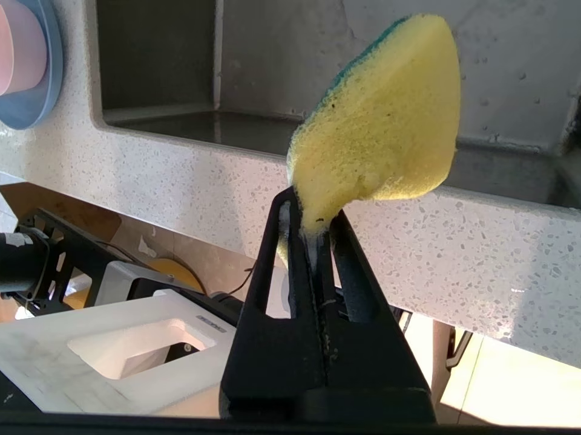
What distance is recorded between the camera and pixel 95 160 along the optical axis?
1.526 feet

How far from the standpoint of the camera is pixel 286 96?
1.820ft

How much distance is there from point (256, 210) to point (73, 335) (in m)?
0.19

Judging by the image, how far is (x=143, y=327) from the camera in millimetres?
382

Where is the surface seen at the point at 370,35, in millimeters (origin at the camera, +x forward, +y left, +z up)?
(479, -96, 224)

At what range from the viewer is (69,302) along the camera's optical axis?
564 mm

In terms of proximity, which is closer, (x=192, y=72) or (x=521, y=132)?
(x=521, y=132)

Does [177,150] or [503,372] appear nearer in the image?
[177,150]

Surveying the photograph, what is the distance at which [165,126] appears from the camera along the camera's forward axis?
1.530 feet

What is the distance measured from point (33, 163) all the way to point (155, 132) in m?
0.24

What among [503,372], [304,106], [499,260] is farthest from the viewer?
[503,372]

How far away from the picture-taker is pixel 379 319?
94mm

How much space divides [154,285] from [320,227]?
0.43 m

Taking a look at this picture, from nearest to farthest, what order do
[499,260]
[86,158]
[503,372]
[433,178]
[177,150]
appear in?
[433,178]
[499,260]
[177,150]
[86,158]
[503,372]

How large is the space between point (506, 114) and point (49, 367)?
485 mm

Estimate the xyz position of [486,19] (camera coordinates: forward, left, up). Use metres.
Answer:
(0.418, -0.206, 0.210)

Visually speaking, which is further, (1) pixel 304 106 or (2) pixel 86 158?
(1) pixel 304 106

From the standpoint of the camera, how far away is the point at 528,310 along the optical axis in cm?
27.4

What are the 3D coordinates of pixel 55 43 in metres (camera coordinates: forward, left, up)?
(0.437, 0.277, 0.205)

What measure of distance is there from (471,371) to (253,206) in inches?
41.18

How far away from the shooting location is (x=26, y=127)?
482 mm

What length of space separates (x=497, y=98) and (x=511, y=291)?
0.25 metres

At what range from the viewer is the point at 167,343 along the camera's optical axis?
0.43m
